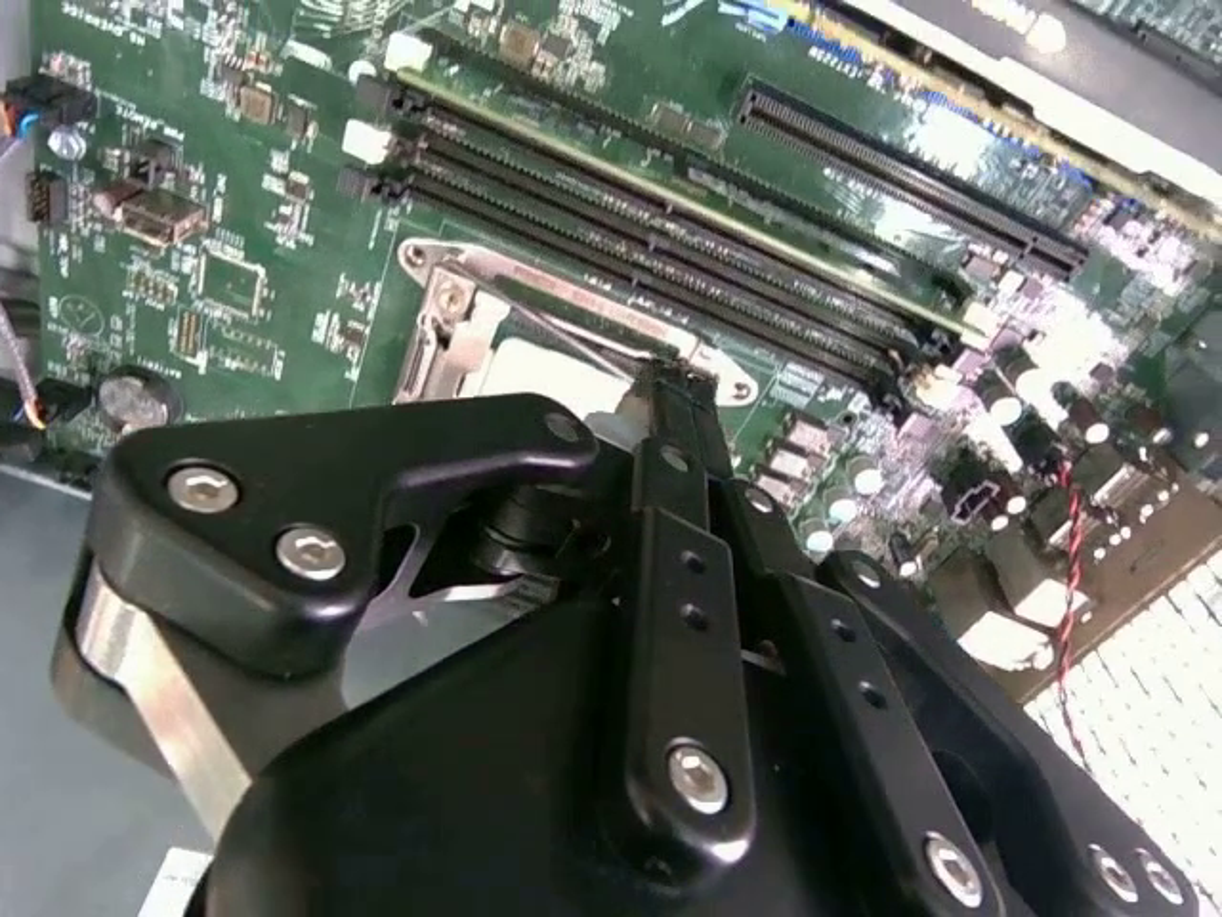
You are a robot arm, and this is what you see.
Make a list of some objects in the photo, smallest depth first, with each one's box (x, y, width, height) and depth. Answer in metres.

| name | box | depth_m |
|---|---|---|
| green computer motherboard | [34, 0, 1188, 562] | 0.187 |
| red twisted wire | [1056, 460, 32, 310] | 0.215 |

